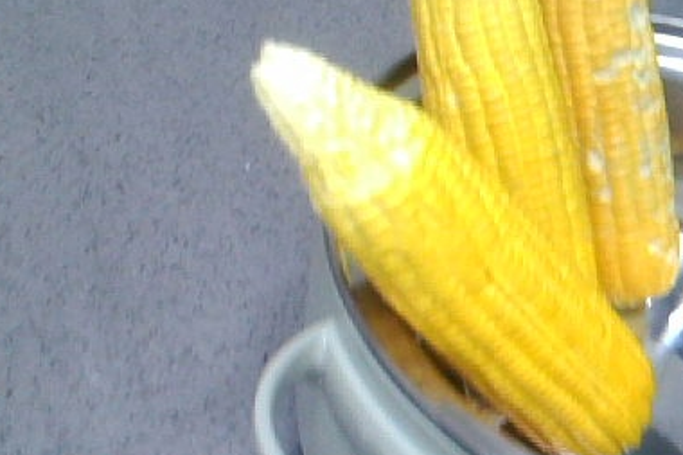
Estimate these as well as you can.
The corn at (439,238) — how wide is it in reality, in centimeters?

4.4

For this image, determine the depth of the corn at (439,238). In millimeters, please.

227

